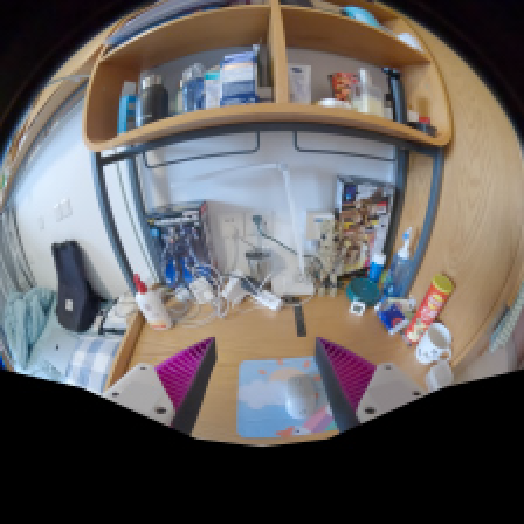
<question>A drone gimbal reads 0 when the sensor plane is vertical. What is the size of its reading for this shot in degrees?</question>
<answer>34</answer>
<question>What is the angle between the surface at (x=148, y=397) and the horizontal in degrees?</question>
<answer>32</answer>
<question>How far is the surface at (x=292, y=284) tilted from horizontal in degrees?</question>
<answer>2</answer>
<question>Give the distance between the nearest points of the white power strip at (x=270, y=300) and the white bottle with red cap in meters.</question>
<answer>0.271</answer>
